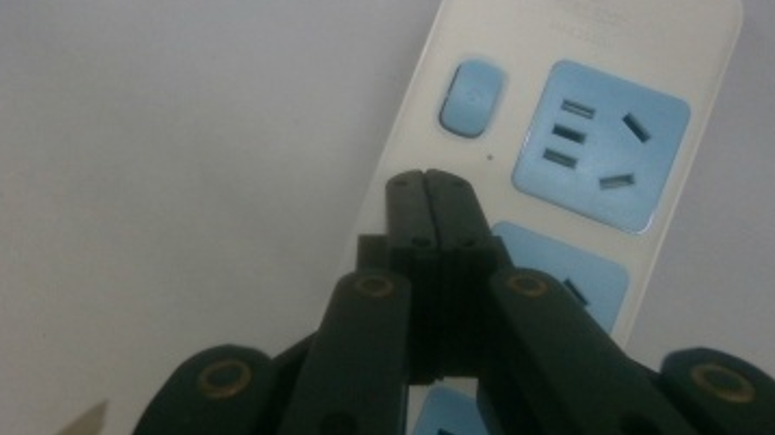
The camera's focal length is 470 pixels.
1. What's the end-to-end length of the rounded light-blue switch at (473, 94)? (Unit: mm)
Roughly 19 millimeters.
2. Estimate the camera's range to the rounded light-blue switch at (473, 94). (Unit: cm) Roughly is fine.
12 centimeters.
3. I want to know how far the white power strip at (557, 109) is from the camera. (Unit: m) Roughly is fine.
Looks like 0.11 meters.
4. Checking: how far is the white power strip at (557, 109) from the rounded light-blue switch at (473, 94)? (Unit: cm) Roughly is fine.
~2 centimeters
